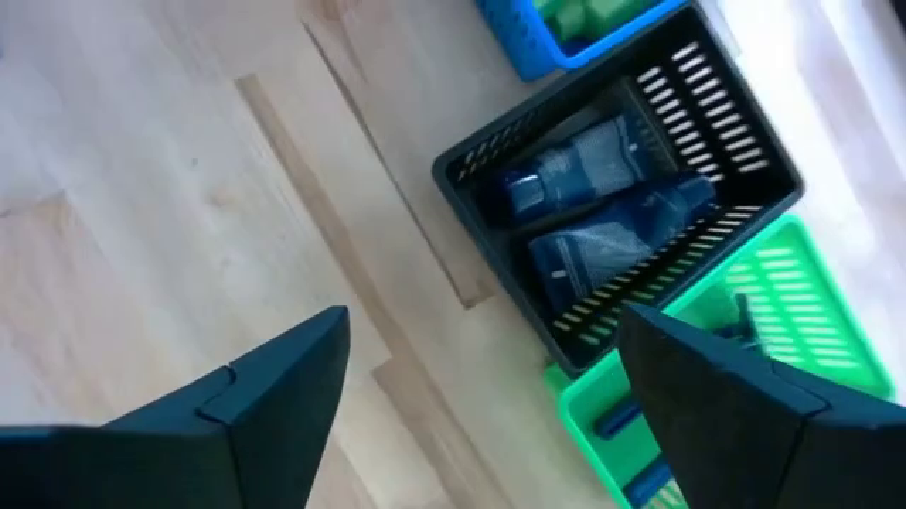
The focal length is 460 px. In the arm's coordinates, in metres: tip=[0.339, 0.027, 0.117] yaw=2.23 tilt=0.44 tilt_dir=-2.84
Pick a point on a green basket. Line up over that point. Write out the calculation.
Green basket: pixel (687, 400)
Where the gripper would land: (431, 301)
Offset right in the image ≈ 0.027 m
Offset up in the image ≈ -0.009 m
Image right, in the arm's axes = (cos(yaw), sin(yaw)) = (cos(2.23), sin(2.23)) = (-0.612, 0.790)
Image up, in the arm's axes = (-sin(yaw), cos(yaw)) = (-0.790, -0.612)
Move = offset right · image right + offset up · image up = 0.027 · (-0.612, 0.790) + (-0.009) · (-0.790, -0.612) = (-0.009, 0.027) m
Goal = tip + move = (0.339, 0.027) + (-0.009, 0.027) = (0.330, 0.054) m
Length of the move = √((-0.009)² + 0.027²) = 0.028 m
Lined up to begin with (within 0.02 m)? 0.028 ≥ 0.02, so no
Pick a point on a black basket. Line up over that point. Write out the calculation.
Black basket: pixel (609, 212)
Where the gripper would land: (431, 301)
Offset right in the image ≈ 0.091 m
Offset up in the image ≈ 0.046 m
Image right, in the arm's axes = (cos(yaw), sin(yaw)) = (cos(2.23), sin(2.23)) = (-0.612, 0.790)
Image up, in the arm's axes = (-sin(yaw), cos(yaw)) = (-0.790, -0.612)
Move = offset right · image right + offset up · image up = 0.091 · (-0.612, 0.790) + 0.046 · (-0.790, -0.612) = (-0.092, 0.044) m
Goal = tip + move = (0.339, 0.027) + (-0.092, 0.044) = (0.247, 0.071) m
Length of the move = √((-0.092)² + 0.044²) = 0.102 m
Lined up to begin with (within 0.02 m)? 0.102 ≥ 0.02, so no
